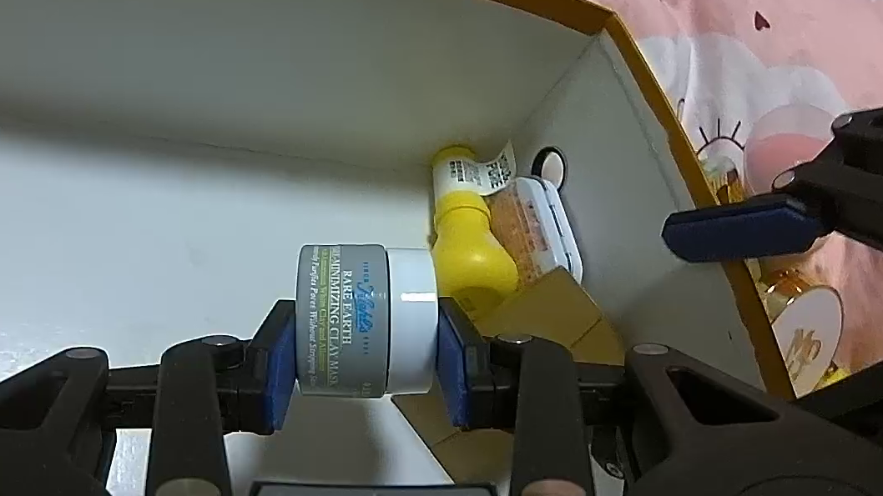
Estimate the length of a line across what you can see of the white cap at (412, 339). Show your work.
Actual span ≈ 3.4 cm
Opposite edges: (412, 249), (412, 393)
Span in pixels = 393 − 249 = 144 px
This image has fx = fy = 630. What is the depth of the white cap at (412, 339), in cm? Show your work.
Depth = focal length × actual span / span in pixels = 630 × 3.4 / 144 = 14.9 cm
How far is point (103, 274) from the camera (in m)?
0.212
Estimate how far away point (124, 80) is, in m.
0.227
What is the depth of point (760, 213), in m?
0.149
